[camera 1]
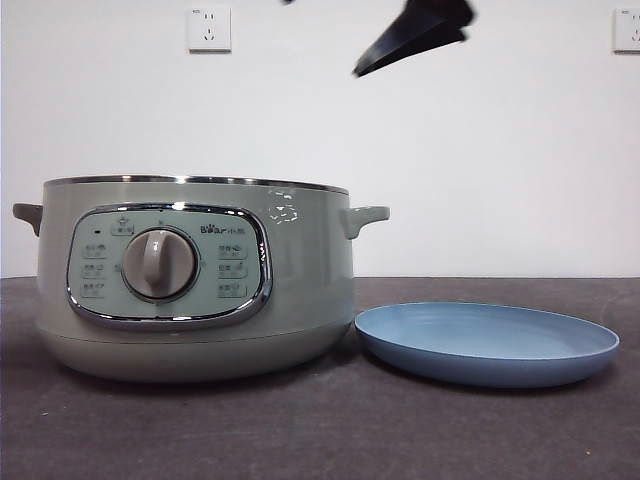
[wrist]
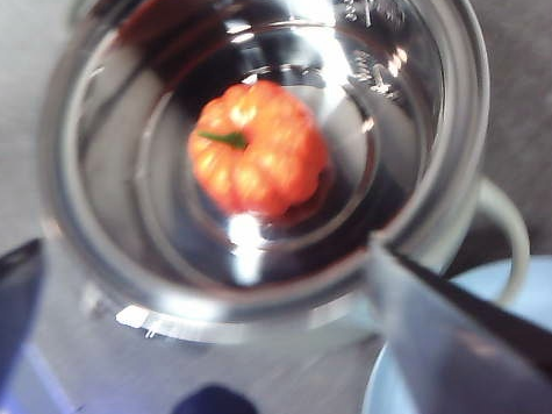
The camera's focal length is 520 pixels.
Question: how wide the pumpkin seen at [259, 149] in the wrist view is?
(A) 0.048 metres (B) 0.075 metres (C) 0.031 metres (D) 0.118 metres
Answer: B

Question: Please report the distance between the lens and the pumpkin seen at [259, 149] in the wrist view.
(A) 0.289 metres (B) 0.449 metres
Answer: A

